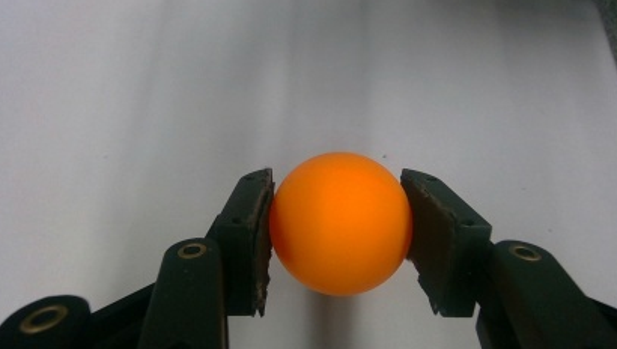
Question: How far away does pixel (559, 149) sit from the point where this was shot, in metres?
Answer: 0.153 metres.

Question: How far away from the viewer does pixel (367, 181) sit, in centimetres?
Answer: 7.6 centimetres.

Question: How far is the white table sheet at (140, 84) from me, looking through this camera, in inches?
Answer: 6.8 inches.

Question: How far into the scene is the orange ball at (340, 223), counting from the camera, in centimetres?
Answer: 6.9 centimetres.

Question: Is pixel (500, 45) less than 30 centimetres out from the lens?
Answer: Yes.

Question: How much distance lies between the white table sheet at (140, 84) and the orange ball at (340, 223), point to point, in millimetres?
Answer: 154 millimetres.

